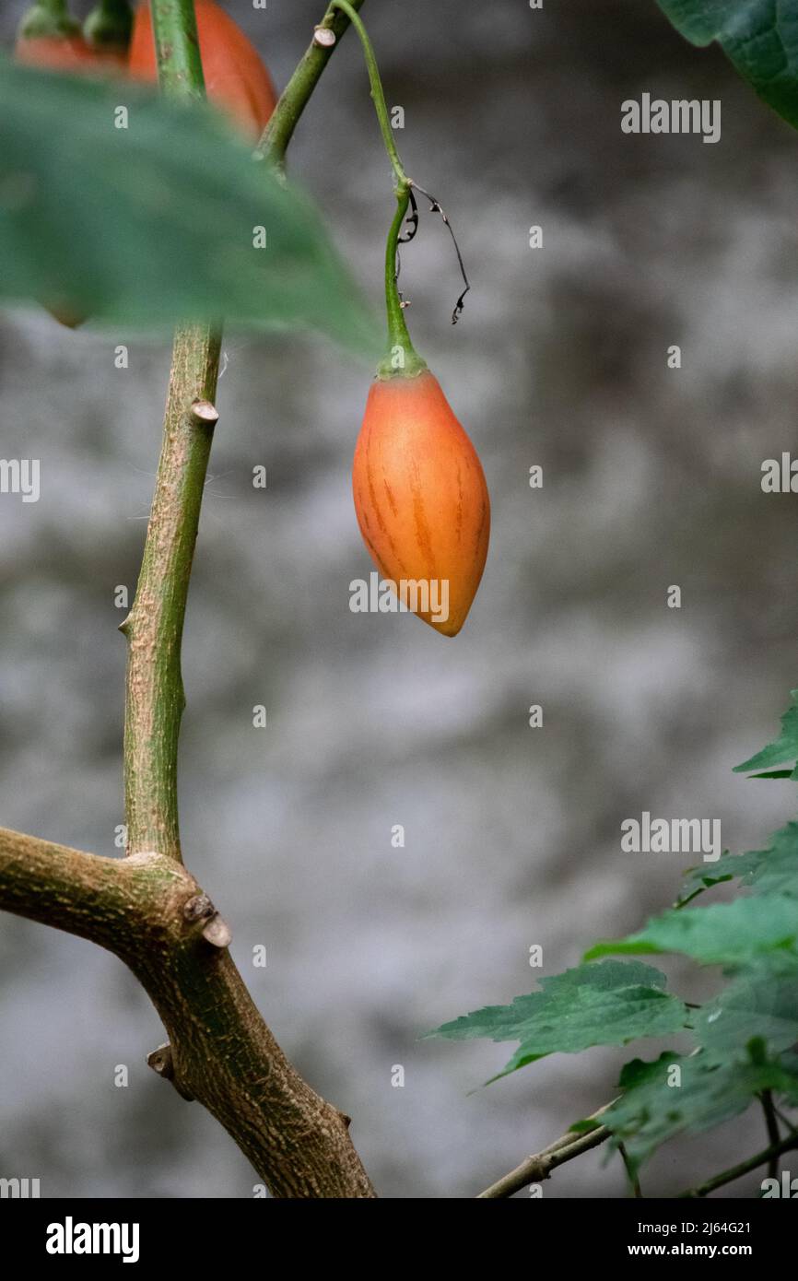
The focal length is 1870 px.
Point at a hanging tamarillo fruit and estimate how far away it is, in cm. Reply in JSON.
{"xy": [422, 499], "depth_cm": 45.8}
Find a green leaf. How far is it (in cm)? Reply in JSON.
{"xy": [578, 1012], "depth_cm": 43.3}
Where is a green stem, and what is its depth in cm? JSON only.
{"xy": [168, 600], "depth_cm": 48.1}
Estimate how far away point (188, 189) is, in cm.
23.5
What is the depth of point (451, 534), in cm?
46.3
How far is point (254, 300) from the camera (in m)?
0.229
